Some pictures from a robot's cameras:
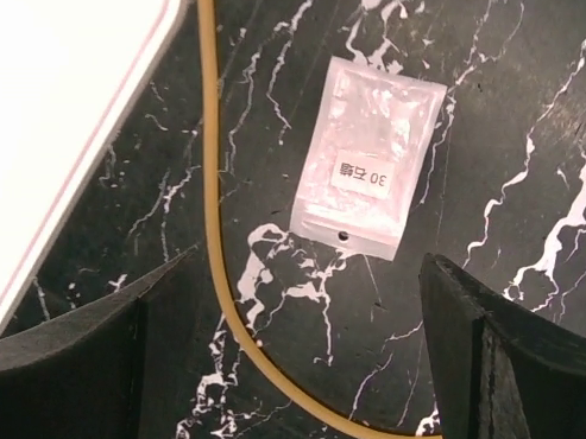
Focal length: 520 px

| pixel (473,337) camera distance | 9.3 cm |
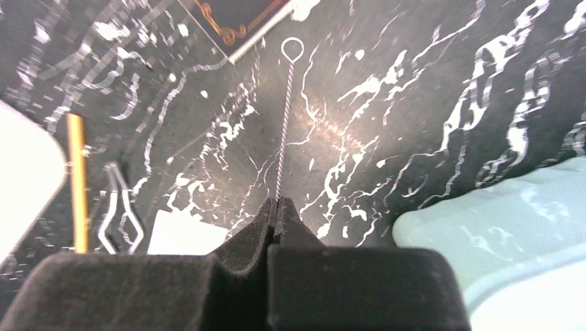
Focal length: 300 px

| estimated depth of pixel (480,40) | 23.8 cm |
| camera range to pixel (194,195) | 25.1 cm |
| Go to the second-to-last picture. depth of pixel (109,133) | 28.6 cm |
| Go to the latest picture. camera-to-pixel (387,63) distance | 23.7 cm |
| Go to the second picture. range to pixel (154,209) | 25.2 cm |
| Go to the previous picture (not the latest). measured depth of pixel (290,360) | 30.8 cm |
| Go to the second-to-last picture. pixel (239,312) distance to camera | 30.6 cm |
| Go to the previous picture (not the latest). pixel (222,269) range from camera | 29.7 cm |
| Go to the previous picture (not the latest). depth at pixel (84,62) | 27.3 cm |
